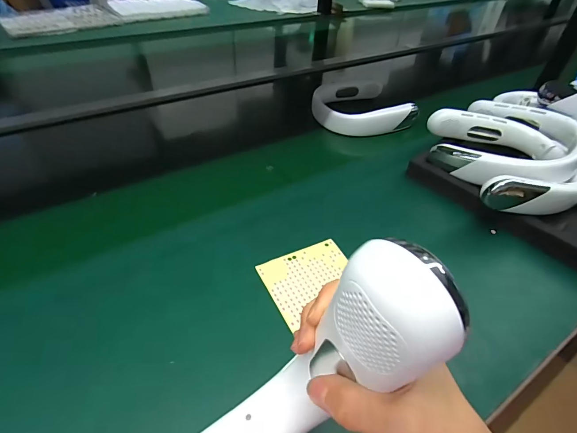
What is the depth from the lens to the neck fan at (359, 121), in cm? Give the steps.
Edges: (311, 109), (418, 109)
Physical size across the line of sight ≈ 23.5 cm
Size in the image = 418 − 311 = 107 px
Focal length ≈ 350 px
Depth = focal length × physical size ÷ size in the image = 350 × 23.5 ÷ 107 = 76.9 cm
